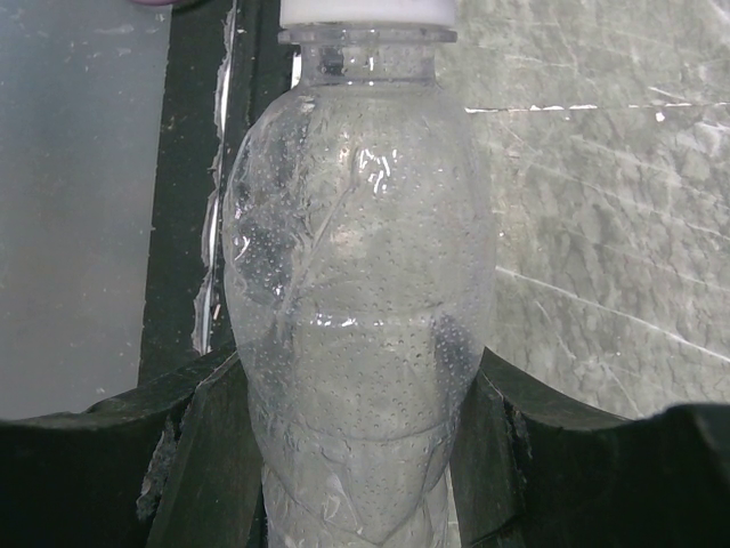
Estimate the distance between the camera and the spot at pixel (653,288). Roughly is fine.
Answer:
Approx. 12 inches
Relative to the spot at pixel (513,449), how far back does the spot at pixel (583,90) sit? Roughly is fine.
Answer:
Approx. 10 inches
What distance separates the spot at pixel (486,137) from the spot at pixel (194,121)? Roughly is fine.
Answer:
Approx. 9 inches
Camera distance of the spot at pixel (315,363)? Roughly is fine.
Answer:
Approx. 3 inches
